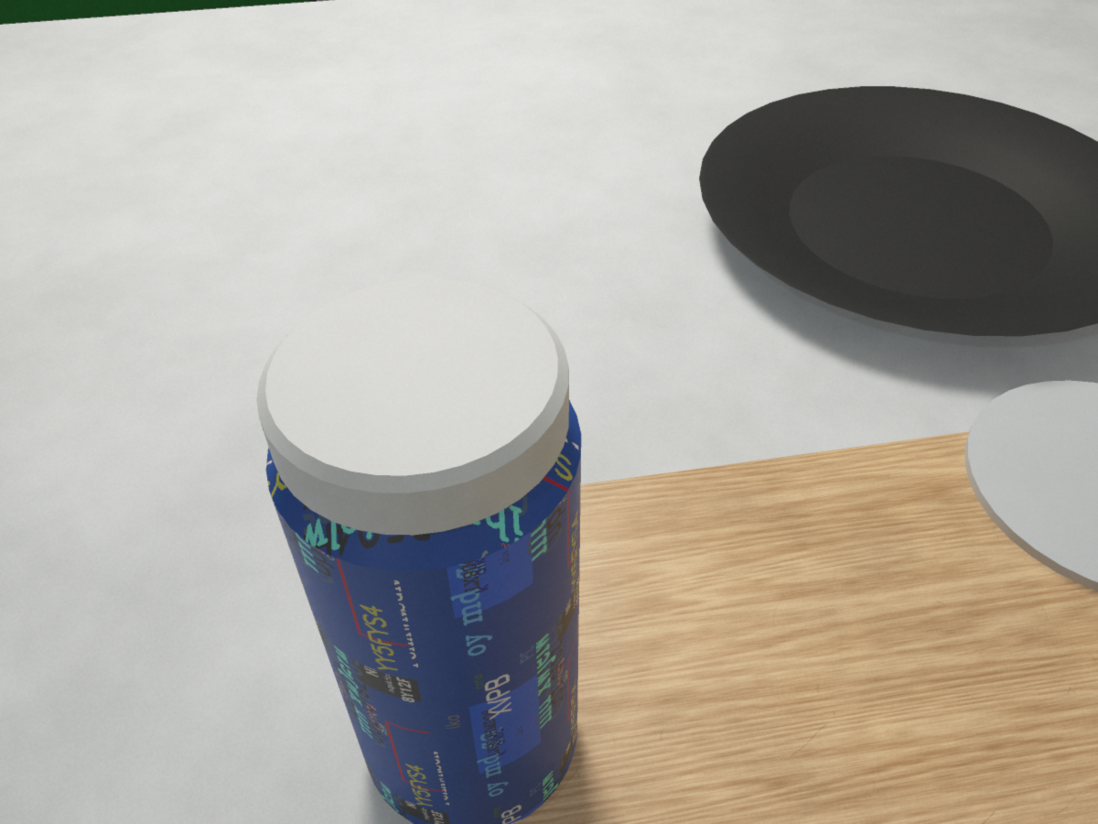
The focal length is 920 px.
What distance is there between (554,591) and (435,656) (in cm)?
2.7

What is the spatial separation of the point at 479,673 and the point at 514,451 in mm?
58

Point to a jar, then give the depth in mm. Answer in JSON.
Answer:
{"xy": [436, 536], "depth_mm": 160}

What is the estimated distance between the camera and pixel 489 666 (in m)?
0.187

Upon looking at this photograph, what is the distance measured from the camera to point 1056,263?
42.2 centimetres

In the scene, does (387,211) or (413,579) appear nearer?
(413,579)

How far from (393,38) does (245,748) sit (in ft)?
1.616

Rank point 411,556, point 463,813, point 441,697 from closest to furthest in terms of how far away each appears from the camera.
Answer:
1. point 411,556
2. point 441,697
3. point 463,813

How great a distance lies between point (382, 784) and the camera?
24.1cm

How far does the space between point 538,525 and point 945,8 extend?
2.048 ft

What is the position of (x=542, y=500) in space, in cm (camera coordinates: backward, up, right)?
(-16.8, -1.6, -0.1)

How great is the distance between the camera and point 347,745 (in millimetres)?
270

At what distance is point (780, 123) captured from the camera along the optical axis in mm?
494

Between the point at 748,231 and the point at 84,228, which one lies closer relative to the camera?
the point at 748,231

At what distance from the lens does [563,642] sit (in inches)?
8.10

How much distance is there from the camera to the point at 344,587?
0.169 meters

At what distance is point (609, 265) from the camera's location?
43.4cm

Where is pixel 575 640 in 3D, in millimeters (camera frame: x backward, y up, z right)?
(-220, -54, 6)
